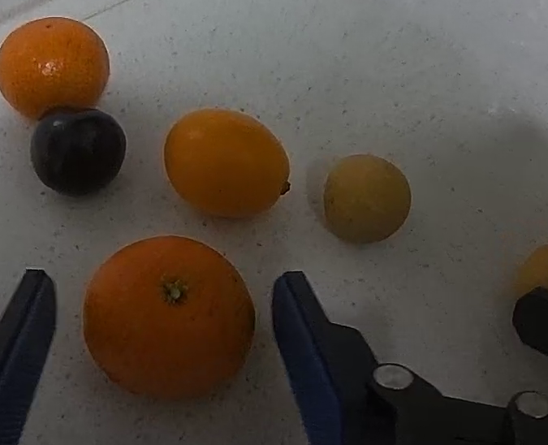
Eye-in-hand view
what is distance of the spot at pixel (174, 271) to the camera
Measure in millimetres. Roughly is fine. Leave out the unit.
109

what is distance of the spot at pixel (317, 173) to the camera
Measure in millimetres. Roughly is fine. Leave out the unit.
173

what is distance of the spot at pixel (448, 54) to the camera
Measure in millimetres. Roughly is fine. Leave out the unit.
225

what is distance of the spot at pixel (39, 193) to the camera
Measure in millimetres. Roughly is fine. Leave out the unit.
151

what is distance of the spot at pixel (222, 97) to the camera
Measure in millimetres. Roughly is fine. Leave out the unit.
186

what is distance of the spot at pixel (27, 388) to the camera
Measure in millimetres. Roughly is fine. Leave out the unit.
84

